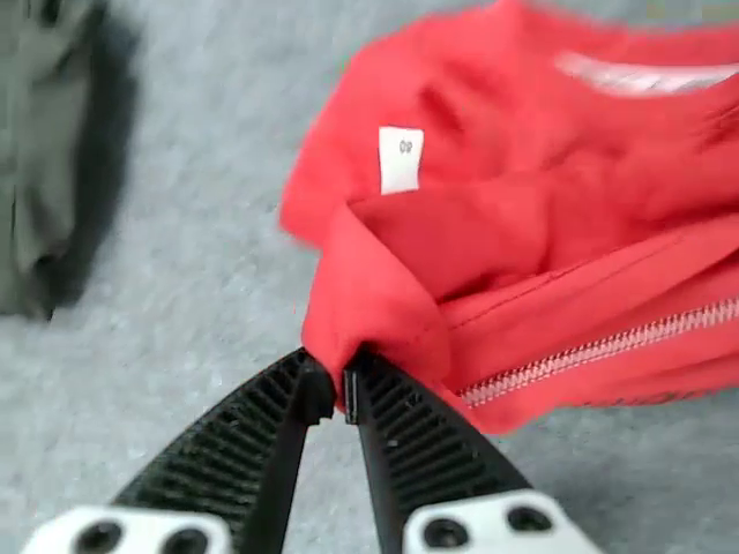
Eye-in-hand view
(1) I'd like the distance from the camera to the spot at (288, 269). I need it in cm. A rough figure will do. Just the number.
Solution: 27
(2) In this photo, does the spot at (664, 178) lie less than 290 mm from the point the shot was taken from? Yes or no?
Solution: yes
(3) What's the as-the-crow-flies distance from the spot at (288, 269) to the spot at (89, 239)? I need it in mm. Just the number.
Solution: 107
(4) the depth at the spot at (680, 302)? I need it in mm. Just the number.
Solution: 168
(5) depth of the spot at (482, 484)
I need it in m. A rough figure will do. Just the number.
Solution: 0.08
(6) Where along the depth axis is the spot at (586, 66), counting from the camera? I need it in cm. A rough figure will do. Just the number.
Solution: 19
